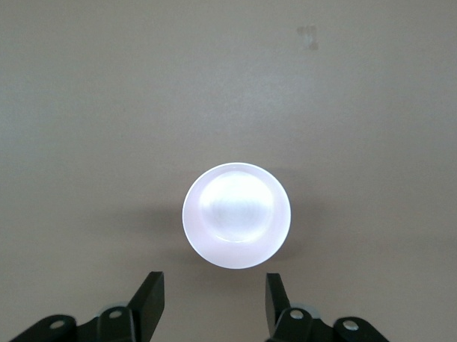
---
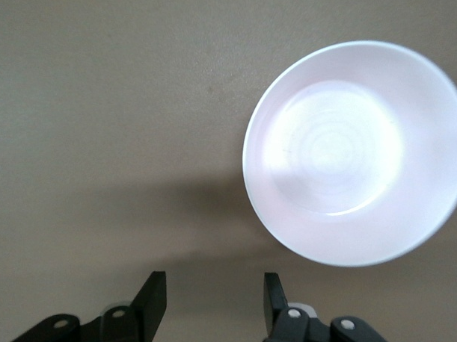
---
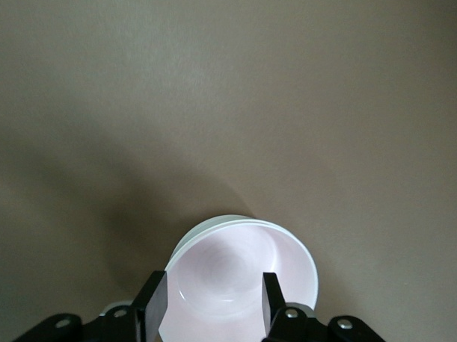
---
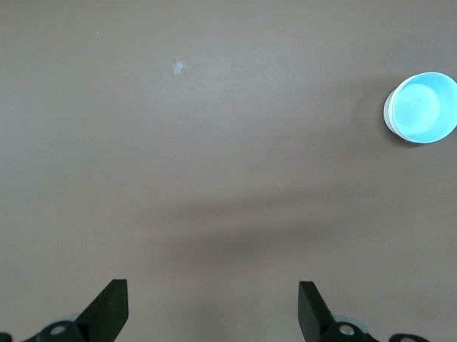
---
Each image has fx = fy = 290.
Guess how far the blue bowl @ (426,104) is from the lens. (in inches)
20.8 in

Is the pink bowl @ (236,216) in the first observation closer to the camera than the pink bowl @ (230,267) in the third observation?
no

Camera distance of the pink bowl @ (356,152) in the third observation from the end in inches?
7.4 in

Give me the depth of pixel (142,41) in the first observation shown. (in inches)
13.6 in

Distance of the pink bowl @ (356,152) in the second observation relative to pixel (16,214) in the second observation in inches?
9.5 in

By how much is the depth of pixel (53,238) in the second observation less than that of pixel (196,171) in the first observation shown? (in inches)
5.8 in

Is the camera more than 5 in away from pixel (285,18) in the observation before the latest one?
yes

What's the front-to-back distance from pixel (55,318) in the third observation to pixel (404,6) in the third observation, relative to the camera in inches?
5.4 in

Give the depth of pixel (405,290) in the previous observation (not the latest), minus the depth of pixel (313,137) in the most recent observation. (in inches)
-9.9 in

